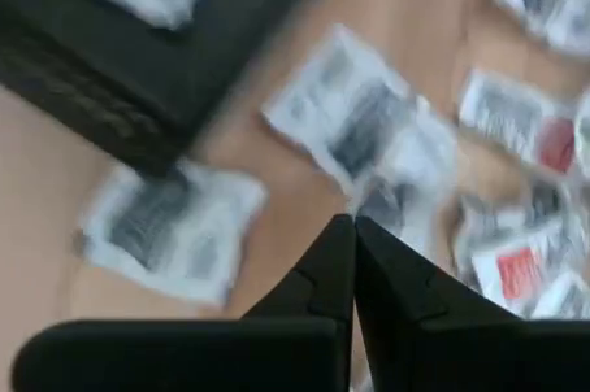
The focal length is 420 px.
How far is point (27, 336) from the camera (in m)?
0.141
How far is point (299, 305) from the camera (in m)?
0.061
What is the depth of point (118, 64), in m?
0.149
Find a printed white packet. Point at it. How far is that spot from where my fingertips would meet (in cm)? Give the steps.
Where the fingertips would meet: at (353, 231), depth ≈ 10.9 cm
Printed white packet: at (165, 225), depth ≈ 14.9 cm
Ahead = object depth - fingertip depth = 14.9 - 10.9 = 4.0 cm
Right of the fingertips ≈ -6.3 cm
Down from the fingertips ≈ 0.5 cm
Total distance = √(ahead² + right² + down²) = √(4.0² + (-6.3)² + 0.5²) = 7.5 cm
